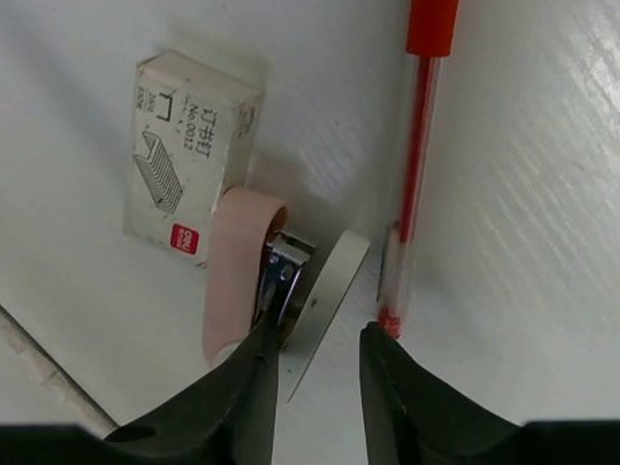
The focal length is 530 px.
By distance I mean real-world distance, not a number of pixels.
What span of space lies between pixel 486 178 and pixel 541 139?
16 millimetres

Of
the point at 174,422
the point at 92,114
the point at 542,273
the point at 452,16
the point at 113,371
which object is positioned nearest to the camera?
the point at 174,422

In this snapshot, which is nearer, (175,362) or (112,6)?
(112,6)

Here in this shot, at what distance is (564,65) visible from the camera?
0.119 m

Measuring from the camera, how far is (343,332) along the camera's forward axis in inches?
6.79

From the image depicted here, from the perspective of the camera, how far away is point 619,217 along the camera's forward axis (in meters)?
0.129

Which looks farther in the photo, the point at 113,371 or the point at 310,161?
the point at 113,371

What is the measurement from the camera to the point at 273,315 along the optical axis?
0.496ft

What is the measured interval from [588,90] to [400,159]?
4.7 cm

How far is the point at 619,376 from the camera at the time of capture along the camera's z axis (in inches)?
5.82

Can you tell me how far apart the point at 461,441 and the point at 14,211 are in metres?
0.186

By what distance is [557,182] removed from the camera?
0.130 metres

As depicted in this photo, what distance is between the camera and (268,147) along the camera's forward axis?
15.2 centimetres

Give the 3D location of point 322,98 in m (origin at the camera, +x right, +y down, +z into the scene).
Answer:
(0.003, -0.035, 0.141)

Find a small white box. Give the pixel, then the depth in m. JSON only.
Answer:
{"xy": [187, 155], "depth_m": 0.146}

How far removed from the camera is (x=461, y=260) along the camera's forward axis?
0.485 feet

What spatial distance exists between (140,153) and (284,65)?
0.047 m

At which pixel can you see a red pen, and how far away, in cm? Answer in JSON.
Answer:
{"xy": [427, 102], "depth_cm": 13.0}

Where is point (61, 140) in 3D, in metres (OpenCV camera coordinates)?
(-0.081, -0.030, 0.175)
